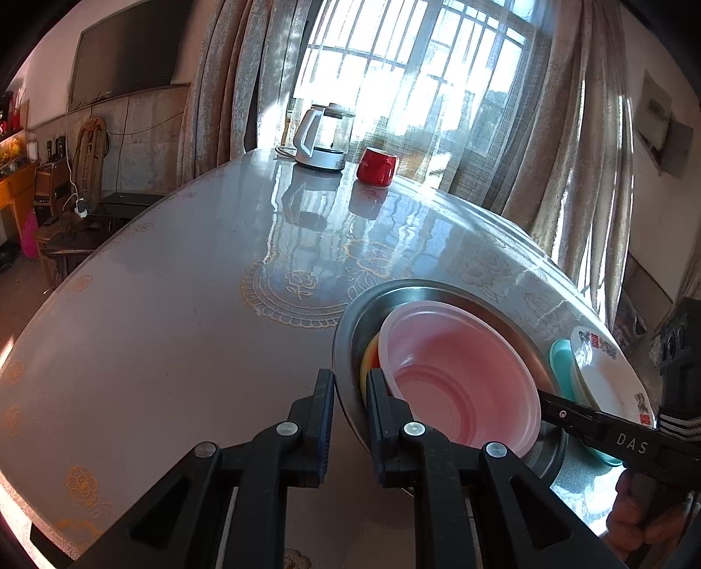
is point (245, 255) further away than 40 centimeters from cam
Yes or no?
no
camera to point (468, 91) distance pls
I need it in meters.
Approximately 0.782 meters.
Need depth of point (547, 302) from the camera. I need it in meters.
Looks like 0.405 meters.
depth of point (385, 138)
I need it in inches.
It's 38.8 inches away.
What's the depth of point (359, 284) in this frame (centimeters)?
That's 27.9 centimeters.
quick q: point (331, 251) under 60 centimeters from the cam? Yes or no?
yes
